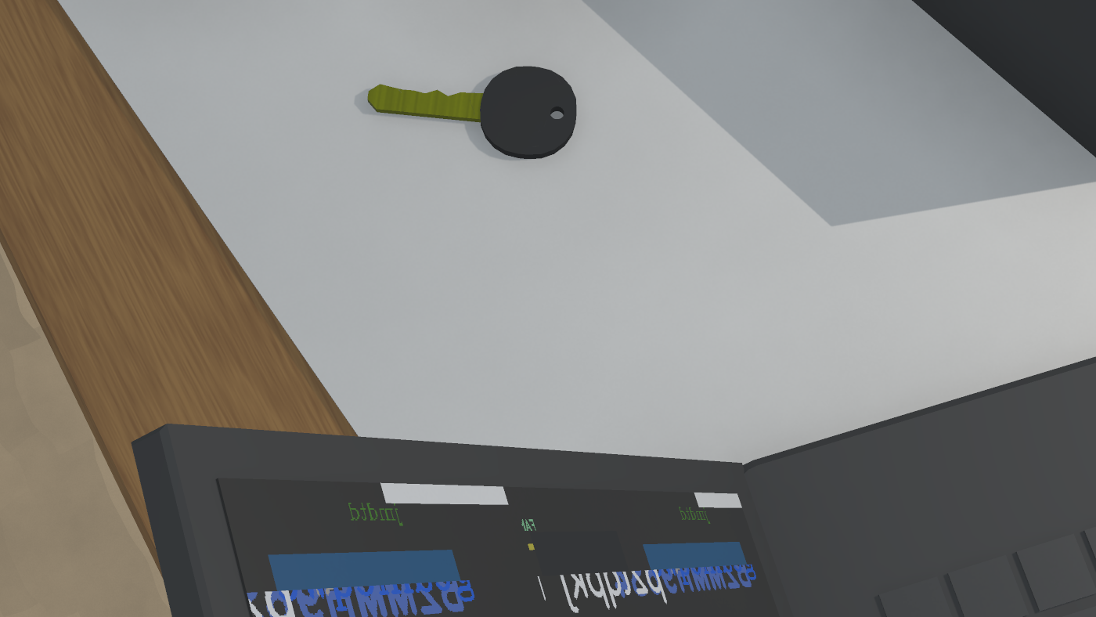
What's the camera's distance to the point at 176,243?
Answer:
474 mm.
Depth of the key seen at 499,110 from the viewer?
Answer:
Roughly 481 mm.
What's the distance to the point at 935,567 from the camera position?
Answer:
I'd say 433 mm.
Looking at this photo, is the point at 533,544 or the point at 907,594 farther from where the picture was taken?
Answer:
The point at 907,594, I'd say.
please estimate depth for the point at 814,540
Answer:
It's about 435 mm away.
